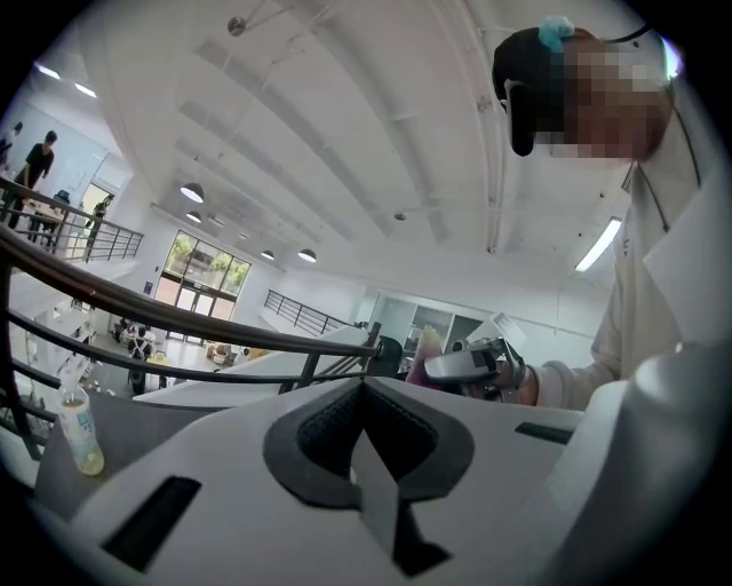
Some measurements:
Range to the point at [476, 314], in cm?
426.3 cm.
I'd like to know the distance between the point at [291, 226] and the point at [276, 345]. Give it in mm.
5457 mm.
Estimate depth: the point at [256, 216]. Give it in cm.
529.3 cm.
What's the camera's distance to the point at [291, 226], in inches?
204.4 in.
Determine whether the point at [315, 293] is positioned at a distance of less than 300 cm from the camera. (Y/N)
N.
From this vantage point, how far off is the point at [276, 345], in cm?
68.5 cm.
